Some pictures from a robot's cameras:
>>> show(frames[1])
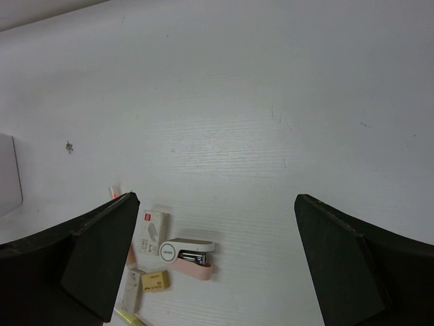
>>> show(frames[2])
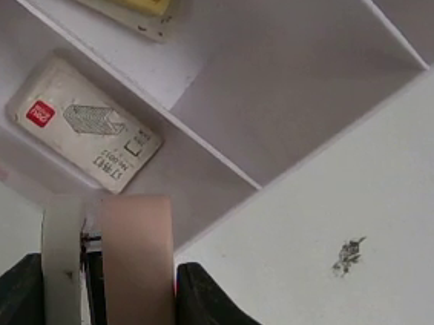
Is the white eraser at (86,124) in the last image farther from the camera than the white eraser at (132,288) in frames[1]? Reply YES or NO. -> NO.
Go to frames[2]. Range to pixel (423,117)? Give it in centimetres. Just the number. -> 30.9
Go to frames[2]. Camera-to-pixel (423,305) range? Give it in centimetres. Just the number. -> 35.4
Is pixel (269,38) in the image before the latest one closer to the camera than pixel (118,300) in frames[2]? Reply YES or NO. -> NO.
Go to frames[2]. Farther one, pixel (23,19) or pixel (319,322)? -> pixel (319,322)
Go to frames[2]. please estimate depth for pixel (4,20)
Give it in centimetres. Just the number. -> 21.8
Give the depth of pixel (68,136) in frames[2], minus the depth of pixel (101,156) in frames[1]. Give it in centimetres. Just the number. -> -18.7
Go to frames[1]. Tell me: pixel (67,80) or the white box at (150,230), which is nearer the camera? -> white box at (150,230)
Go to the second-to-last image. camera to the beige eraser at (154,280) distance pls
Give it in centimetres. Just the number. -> 33.4
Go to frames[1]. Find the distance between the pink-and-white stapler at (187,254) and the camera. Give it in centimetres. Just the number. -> 31.4
